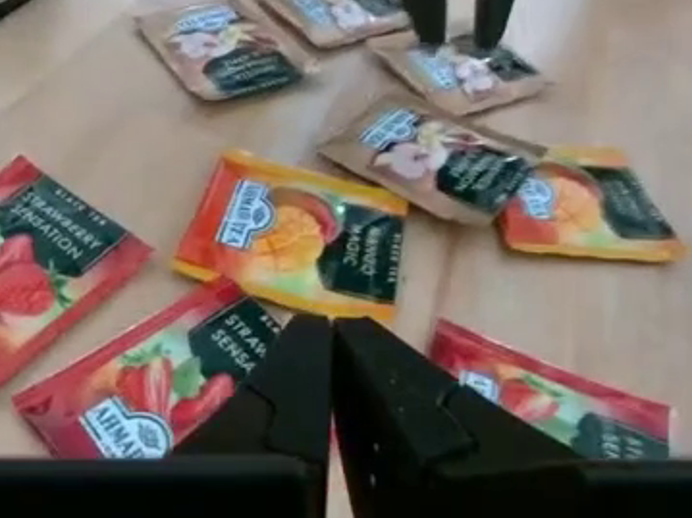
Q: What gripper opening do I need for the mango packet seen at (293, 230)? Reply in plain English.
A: The real-world width of the mango packet seen at (293, 230) is close to 7.4 centimeters.
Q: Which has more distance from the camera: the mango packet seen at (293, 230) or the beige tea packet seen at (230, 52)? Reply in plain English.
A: Checking the beige tea packet seen at (230, 52) against the mango packet seen at (293, 230), the farther from the camera turns out to be the beige tea packet.
